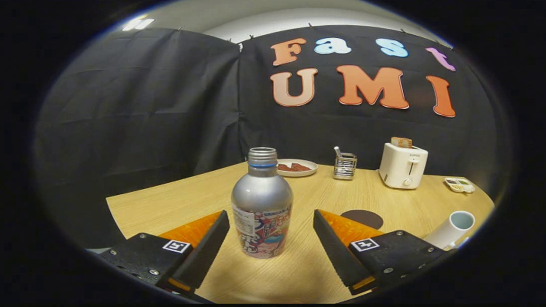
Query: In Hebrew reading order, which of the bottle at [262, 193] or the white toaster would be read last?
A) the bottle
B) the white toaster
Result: A)
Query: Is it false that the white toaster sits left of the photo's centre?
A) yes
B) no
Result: A)
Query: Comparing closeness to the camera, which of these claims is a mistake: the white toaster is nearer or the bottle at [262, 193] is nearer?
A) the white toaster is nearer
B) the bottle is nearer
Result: A)
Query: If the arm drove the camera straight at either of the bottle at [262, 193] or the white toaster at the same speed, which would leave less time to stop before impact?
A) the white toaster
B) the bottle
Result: B)
